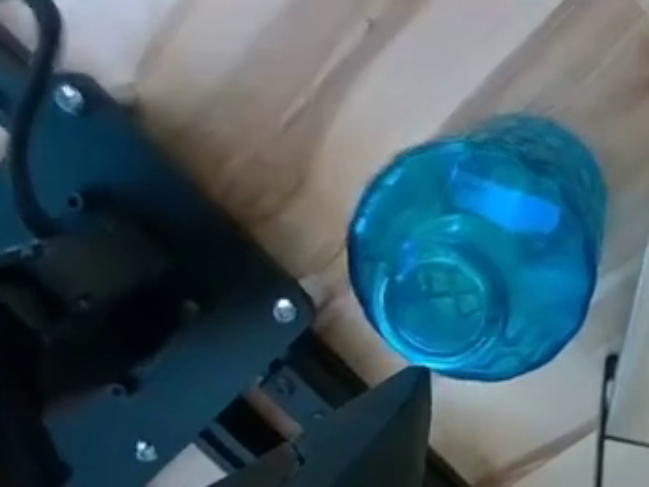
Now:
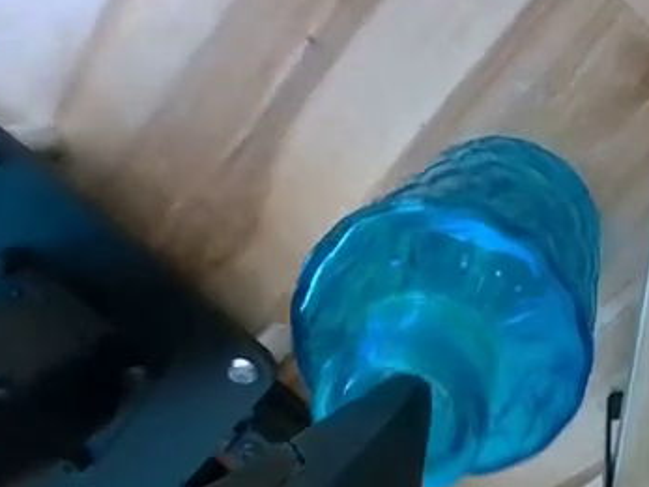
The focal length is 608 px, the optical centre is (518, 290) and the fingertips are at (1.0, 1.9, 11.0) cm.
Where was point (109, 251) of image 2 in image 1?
[174, 197]
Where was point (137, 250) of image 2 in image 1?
[198, 198]
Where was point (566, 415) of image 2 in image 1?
[566, 337]
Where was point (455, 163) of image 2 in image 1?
[490, 126]
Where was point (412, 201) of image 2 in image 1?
[455, 144]
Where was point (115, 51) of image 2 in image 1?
[194, 23]
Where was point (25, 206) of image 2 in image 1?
[106, 152]
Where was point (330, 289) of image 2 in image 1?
[382, 211]
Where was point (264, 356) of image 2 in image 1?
[304, 299]
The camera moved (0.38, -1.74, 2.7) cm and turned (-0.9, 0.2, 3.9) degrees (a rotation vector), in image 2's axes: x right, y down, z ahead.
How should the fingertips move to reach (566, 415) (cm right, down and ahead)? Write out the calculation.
In image 1: (566, 337)
Lens distortion: small
Corrected for the turn = (566, 337) rotated by (0.9, -0.2, -3.9) degrees = (567, 324)
Shift in y = 324 - 415 = -91 px
Pixels from centre = 324 - 290 = 34 px
Depth = (focal length * move down - pixels from centre * move ahead) / shift = (608 * (-1.74) - 34 * 2.7) / (-91) = (-1057.92 - 91.8) / (-91) = -1149.72 / (-91) = 12.6 cm
Right of the camera = (x - centre x) * depth / focal length = (566 - 518) * 12.6 / 608 = 1.0 cm
Down from the camera = (y - centre y) * depth / focal length = (415 - 290) * 12.6 / 608 = 2.6 cm
From the fingertips = (right, down, depth) - fingertips = (1.0, 2.6, 12.6) - (1.0, 1.9, 11.0) = (0.0, 0.7, 1.6) cm
Is that point where the fingertips would close? maybe
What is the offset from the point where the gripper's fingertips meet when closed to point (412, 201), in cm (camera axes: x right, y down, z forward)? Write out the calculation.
In image 1: (455, 144)
Lens distortion: small
Corrected for the turn = (455, 144) rotated by (0.9, -0.2, -3.9) degrees = (442, 139)
Shift in y = 139 - 201 = -62 px
Pixels from centre = 139 - 290 = -151 px
Depth = (focal length * move down - pixels from centre * move ahead) / shift = (608 * (-1.74) - (-151) * 2.7) / (-62) = (-1057.92 - (-407.7)) / (-62) = -650.22 / (-62) = 10.5 cm
Right of the camera = (x - centre x) * depth / focal length = (412 - 518) * 10.5 / 608 = -1.8 cm
Down from the camera = (y - centre y) * depth / focal length = (201 - 290) * 10.5 / 608 = -1.5 cm
From the fingertips = (right, down, depth) - fingertips = (-1.8, -1.5, 10.5) - (1.0, 1.9, 11.0) = (-2.8, -3.4, -0.5) cm
Is that point where the fingertips would close? no
